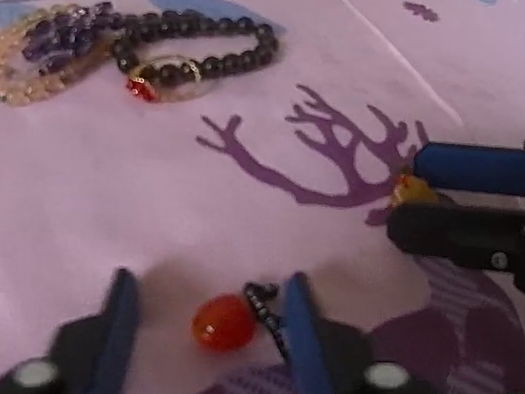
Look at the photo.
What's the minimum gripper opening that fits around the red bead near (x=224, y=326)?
0.016 m
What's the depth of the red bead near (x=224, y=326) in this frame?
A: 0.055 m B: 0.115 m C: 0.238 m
B
